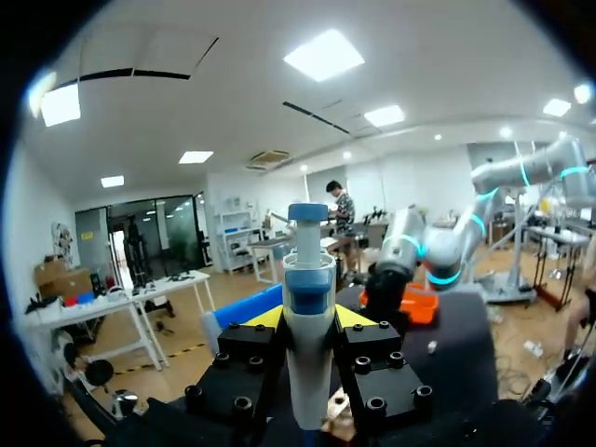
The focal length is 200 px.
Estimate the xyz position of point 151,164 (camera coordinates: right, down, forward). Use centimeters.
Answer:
(-302.4, -132.6, 276.4)

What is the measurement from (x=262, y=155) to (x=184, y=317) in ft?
11.468

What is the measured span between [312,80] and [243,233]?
4.113 meters

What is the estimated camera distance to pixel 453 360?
33.2 cm

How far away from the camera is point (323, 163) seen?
5.363 m

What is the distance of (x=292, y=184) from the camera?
6687 millimetres

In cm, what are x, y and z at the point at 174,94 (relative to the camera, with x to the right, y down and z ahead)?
(-137.2, -142.8, 130.5)

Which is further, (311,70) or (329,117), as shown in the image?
(329,117)

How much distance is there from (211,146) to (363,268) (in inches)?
140.44

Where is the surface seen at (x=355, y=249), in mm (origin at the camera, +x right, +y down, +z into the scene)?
(779, 268, 3168)

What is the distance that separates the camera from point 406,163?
4664 mm

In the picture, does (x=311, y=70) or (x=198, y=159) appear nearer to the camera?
(x=311, y=70)

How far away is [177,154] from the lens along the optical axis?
2.802 metres

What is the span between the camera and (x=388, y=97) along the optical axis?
6.926ft

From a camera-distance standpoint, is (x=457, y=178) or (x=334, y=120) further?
(x=457, y=178)

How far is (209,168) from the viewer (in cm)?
410.5

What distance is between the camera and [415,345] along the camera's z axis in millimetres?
460

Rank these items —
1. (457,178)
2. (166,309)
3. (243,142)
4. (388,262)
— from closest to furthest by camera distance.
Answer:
1. (388,262)
2. (166,309)
3. (243,142)
4. (457,178)

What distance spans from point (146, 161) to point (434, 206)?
6.569m

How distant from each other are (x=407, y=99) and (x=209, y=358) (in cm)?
399.2

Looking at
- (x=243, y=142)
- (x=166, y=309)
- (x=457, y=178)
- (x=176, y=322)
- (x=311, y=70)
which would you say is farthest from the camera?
(x=457, y=178)

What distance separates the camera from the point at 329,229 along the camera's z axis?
568.5 cm

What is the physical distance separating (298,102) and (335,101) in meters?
0.507
